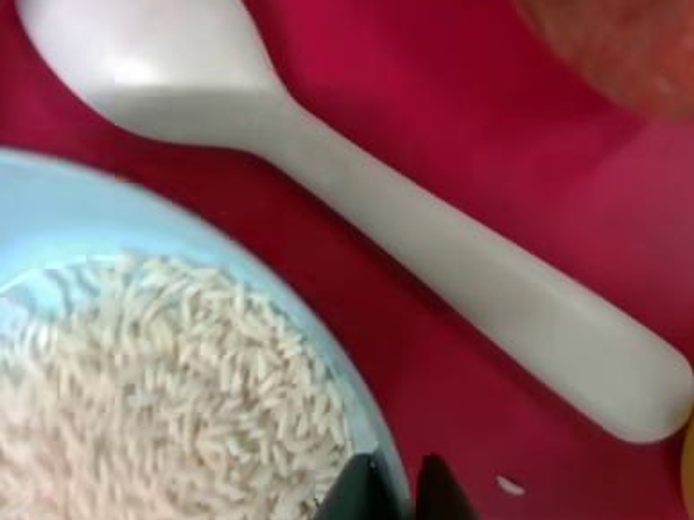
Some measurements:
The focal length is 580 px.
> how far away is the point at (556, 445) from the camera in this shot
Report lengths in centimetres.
12.5 centimetres.
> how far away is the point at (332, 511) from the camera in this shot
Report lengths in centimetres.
7.2 centimetres.
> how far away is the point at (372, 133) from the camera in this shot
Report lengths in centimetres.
12.0 centimetres.
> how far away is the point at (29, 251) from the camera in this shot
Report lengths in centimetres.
11.4 centimetres.
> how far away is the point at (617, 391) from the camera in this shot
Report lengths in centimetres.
11.7 centimetres.
